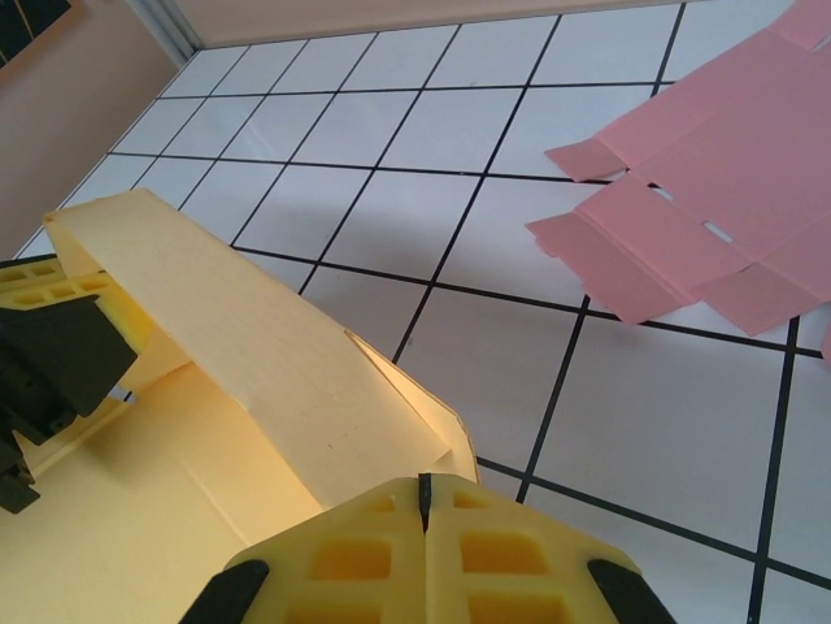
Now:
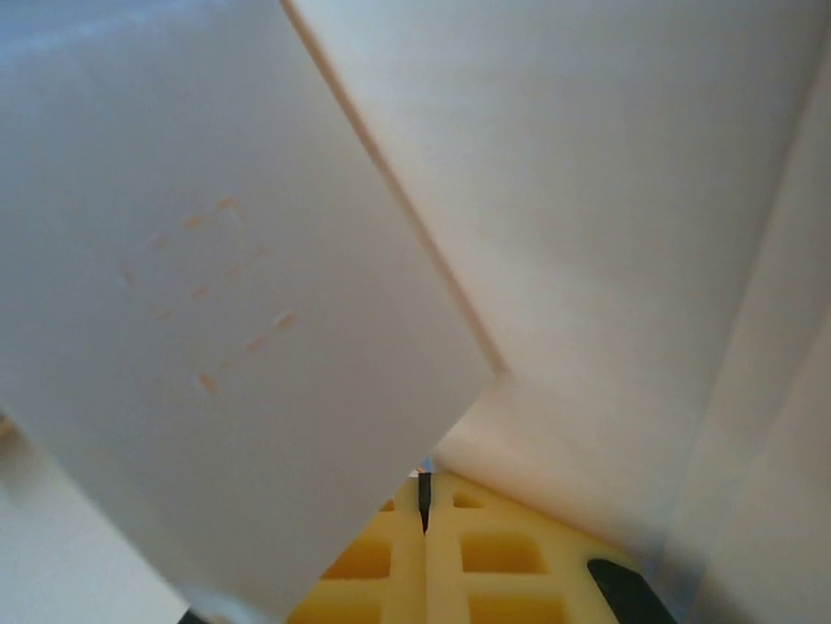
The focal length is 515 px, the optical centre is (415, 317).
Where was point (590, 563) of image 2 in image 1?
on the gripper
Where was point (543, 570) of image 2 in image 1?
on the gripper
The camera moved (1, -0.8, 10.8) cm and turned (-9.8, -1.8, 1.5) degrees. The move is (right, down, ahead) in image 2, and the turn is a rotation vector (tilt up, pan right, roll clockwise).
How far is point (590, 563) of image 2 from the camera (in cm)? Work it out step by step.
Match in image 1: it moves with the camera, so can't triangulate
Depth ≈ 6.1 cm
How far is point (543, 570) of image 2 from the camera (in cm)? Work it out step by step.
Match in image 1: it moves with the camera, so can't triangulate
Depth ≈ 6.3 cm
